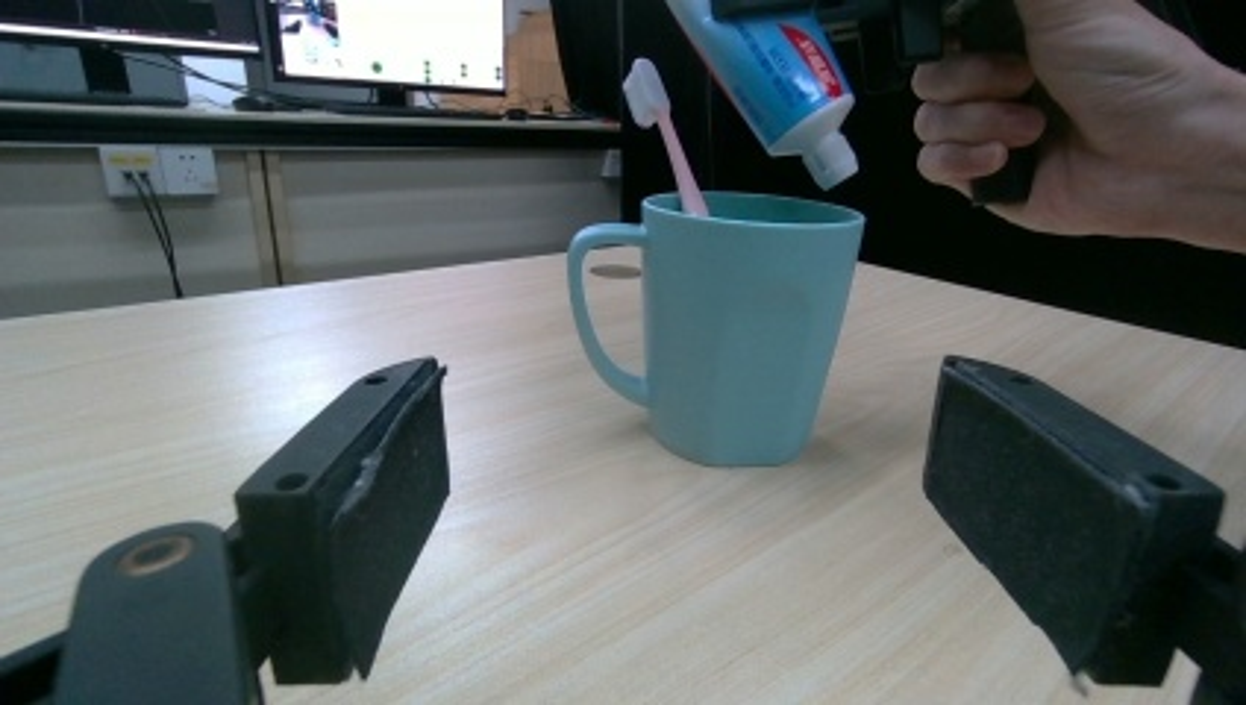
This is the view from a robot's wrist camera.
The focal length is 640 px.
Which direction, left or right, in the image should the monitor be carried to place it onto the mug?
right
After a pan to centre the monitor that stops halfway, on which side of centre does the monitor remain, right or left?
left
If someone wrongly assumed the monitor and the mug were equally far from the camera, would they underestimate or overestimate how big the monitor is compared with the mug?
underestimate
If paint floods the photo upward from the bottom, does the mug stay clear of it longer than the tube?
no
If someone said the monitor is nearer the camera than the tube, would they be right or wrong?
wrong
